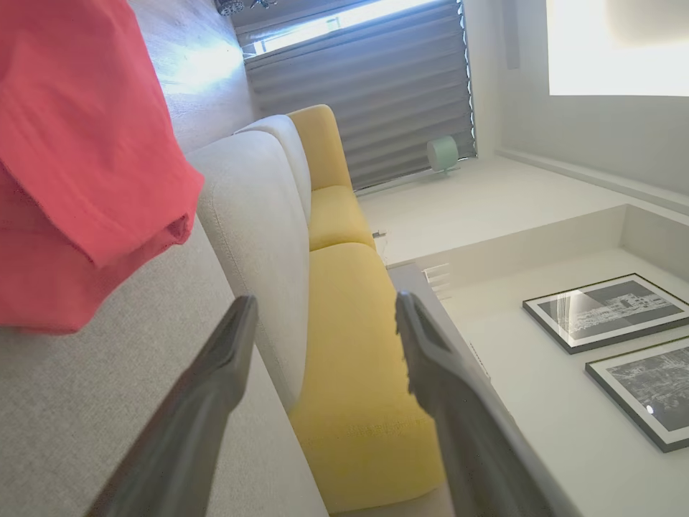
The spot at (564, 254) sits 2.21 m from the camera.
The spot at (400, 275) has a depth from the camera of 2.04 m.
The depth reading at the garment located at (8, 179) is 0.11 m.
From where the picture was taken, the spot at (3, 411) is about 0.14 m away.
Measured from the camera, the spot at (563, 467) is 1.13 m away.
